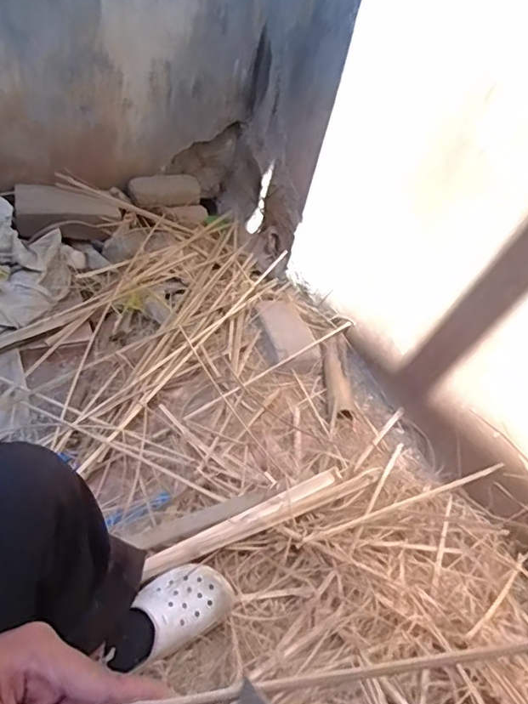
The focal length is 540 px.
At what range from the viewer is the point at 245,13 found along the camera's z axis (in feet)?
4.423

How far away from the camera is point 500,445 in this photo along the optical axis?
1002 millimetres

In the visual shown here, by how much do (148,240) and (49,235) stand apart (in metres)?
0.262

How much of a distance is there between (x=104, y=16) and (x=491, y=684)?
1.468 m

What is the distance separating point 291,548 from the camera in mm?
913

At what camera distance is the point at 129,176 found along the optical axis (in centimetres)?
156.5

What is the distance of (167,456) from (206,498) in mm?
127

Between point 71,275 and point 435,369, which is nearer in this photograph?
point 435,369

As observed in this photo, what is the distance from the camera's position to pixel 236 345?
1.296m

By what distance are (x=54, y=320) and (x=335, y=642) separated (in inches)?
32.75

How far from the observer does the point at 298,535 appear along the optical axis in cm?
91.4

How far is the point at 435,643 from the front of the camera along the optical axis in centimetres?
81.3

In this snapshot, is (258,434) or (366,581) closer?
(366,581)

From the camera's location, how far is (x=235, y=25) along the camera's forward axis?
136.8cm

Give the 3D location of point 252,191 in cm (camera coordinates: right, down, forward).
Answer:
(-4.0, -49.0, 165.0)

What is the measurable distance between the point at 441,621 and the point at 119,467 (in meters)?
0.593

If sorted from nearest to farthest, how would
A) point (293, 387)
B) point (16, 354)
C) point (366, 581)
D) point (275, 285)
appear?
1. point (366, 581)
2. point (16, 354)
3. point (293, 387)
4. point (275, 285)

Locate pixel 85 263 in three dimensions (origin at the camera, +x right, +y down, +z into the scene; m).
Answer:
(-0.490, -0.243, 1.422)

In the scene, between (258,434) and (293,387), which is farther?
(293,387)

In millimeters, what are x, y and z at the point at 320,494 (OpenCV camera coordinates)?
(91, 240, 945)

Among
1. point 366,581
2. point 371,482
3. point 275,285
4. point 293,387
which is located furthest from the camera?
point 275,285

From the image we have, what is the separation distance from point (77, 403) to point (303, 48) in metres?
0.956

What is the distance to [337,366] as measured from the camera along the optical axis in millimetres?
1251
